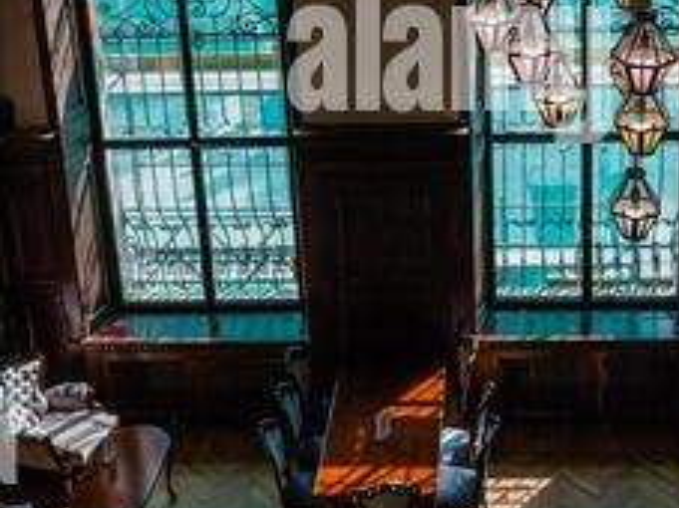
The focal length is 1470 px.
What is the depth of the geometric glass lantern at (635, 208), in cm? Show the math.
Edge pixels: (635, 164), (635, 243)
Real span: about 36.0 cm
Span in the image = 243 - 164 = 79 px
Depth = focal length * real span / span in the image = 1470 * 36.0 / 79 = 669.9 cm
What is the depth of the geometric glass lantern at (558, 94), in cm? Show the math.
Edge pixels: (550, 53), (573, 123)
Real span: about 32.4 cm
Span in the image = sqrt((573 - 550)^2 + (123 - 53)^2) = 74 px
Depth = focal length * real span / span in the image = 1470 * 32.4 / 74 = 643.6 cm
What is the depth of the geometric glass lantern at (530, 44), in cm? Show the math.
Edge pixels: (534, 4), (521, 83)
Real span: about 34.2 cm
Span in the image = sqrt((534 - 521)^2 + (83 - 4)^2) = 80 px
Depth = focal length * real span / span in the image = 1470 * 34.2 / 80 = 628.4 cm
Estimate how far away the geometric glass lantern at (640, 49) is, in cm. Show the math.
Edge pixels: (643, 12), (643, 96)
Real span: about 35.3 cm
Span in the image = 96 - 12 = 84 px
Depth = focal length * real span / span in the image = 1470 * 35.3 / 84 = 617.7 cm
